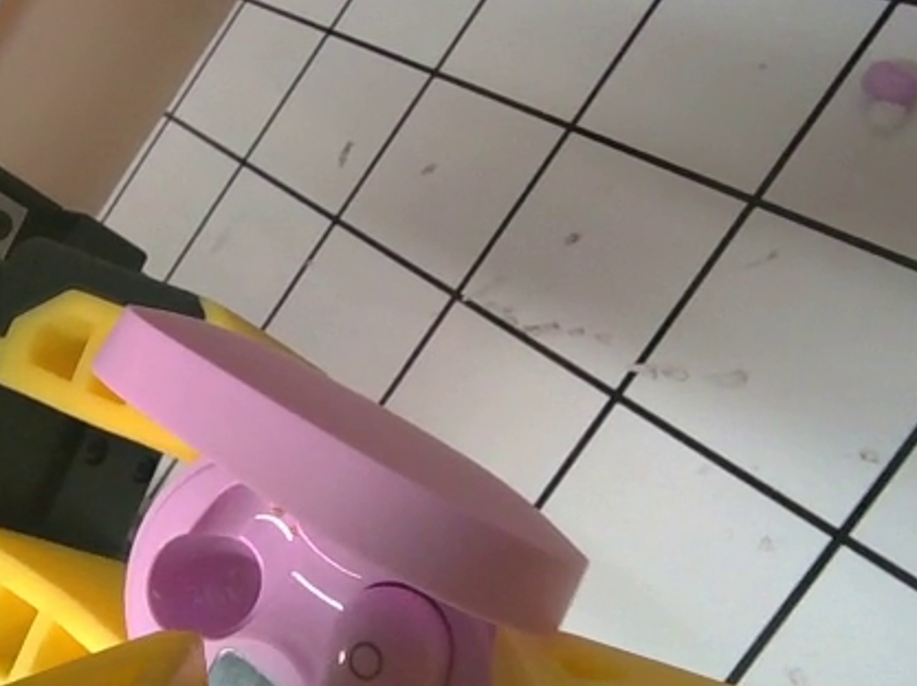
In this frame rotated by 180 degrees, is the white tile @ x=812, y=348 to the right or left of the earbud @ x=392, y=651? Left.
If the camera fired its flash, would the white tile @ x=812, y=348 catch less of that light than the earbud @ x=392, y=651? Yes.
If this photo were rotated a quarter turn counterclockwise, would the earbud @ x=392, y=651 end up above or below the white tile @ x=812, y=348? Below.
